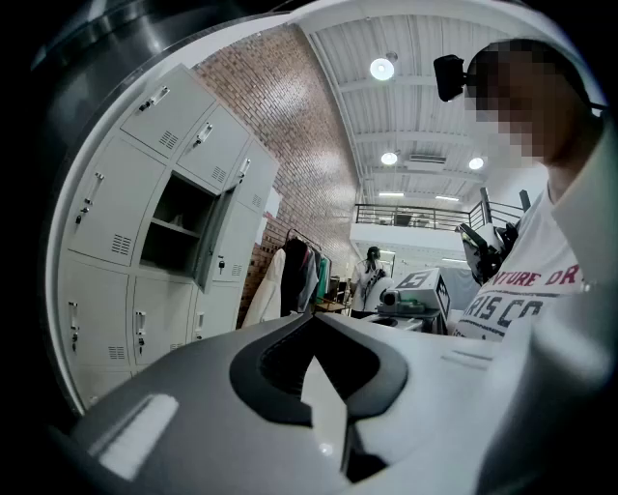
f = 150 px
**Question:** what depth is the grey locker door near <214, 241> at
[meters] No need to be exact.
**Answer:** 0.5 m.

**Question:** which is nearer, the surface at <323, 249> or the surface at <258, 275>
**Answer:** The surface at <258, 275>.

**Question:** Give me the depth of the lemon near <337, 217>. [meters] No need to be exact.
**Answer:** The camera can't see the lemon from here.

